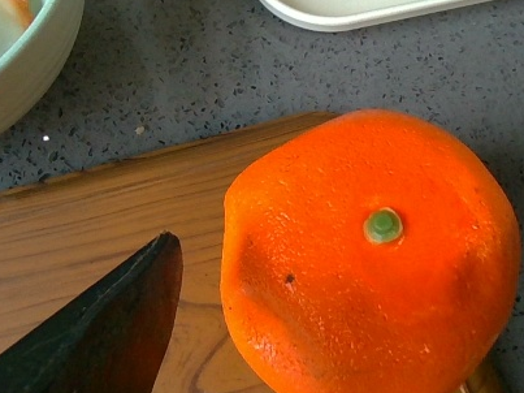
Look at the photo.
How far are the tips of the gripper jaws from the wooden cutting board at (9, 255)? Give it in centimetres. 11.5
